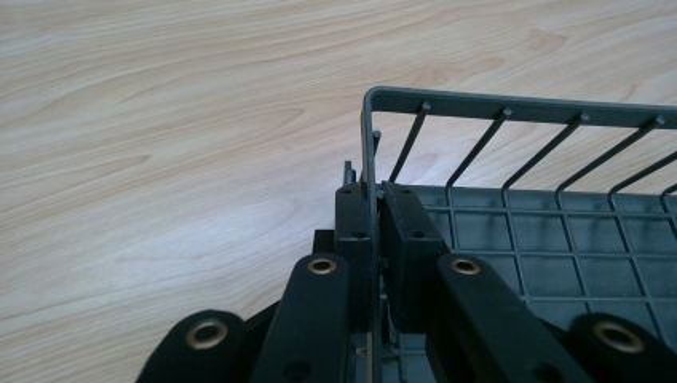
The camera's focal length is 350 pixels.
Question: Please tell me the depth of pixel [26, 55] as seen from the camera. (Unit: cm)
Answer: Estimated at 23.5 cm.

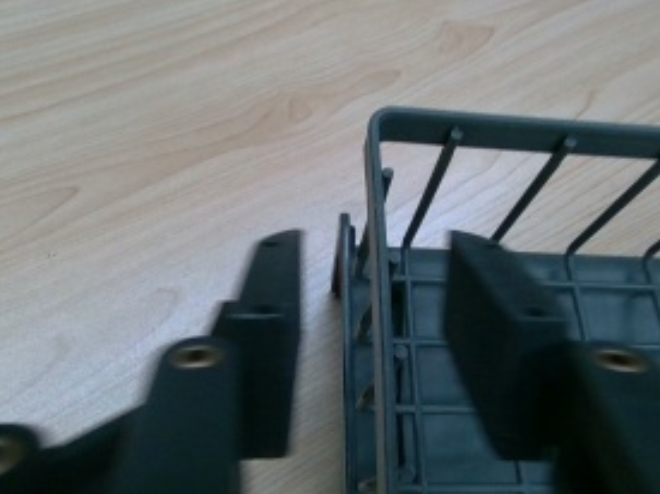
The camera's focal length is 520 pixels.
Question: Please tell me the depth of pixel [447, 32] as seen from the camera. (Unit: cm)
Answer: Estimated at 28.6 cm.

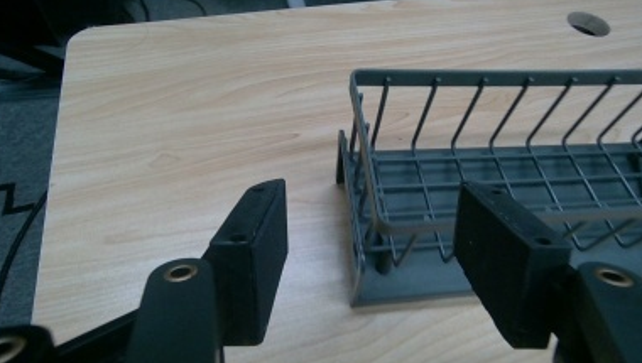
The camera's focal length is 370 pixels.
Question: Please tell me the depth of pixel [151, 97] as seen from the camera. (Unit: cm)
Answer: Estimated at 31.8 cm.

